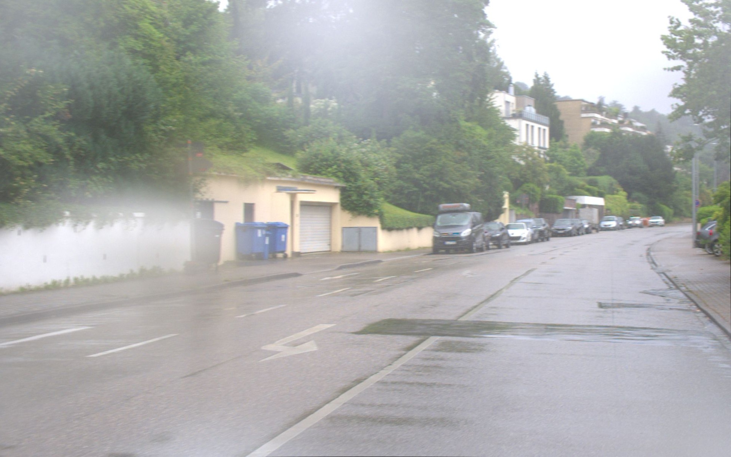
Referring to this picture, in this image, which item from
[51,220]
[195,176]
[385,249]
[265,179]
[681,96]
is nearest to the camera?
[51,220]

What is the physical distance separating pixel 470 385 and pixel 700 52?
18630 millimetres

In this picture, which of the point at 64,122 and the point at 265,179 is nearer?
the point at 64,122

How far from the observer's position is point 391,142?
64.4 meters

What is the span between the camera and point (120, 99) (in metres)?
30.2

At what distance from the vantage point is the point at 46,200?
89.2ft

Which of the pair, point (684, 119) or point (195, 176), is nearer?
point (684, 119)

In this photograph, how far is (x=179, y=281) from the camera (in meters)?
30.6

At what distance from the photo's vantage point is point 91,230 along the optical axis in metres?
28.6

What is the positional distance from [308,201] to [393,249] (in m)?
8.47

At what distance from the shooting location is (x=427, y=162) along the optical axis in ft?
237

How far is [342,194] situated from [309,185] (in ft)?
16.9

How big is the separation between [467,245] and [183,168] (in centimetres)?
2752

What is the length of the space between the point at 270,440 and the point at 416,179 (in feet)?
208

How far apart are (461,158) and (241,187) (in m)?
29.6

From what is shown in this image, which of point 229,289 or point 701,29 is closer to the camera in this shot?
point 701,29

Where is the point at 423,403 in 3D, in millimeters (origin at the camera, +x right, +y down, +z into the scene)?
(492, 1465, 10705)

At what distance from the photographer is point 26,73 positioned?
85.3 ft

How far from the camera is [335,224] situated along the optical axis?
57.6 meters

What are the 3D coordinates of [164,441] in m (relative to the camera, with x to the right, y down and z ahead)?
(-1.32, 1.44, 8.72)

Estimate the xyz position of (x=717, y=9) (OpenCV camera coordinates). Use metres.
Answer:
(7.88, -4.74, 29.00)

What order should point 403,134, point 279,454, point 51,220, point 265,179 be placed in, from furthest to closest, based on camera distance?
point 403,134
point 265,179
point 51,220
point 279,454

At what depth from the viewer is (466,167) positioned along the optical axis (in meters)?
73.1
